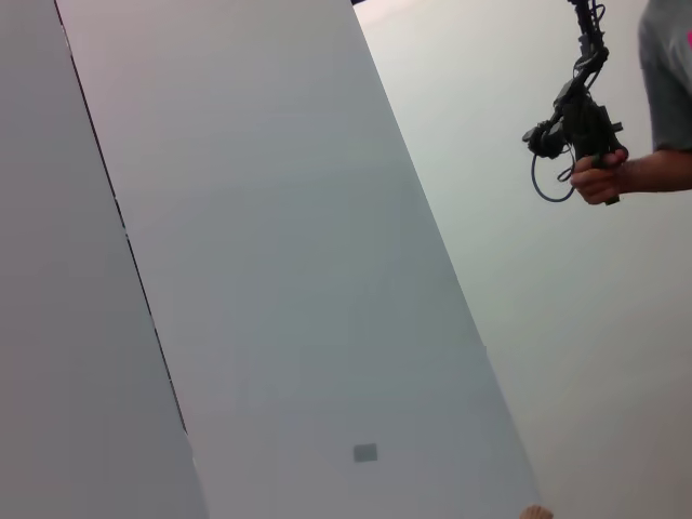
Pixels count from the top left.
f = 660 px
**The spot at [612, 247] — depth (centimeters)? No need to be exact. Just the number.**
229

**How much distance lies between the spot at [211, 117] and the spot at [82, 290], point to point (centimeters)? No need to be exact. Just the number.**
30

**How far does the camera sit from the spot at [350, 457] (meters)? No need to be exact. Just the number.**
0.85

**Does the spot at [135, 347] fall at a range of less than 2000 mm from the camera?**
yes

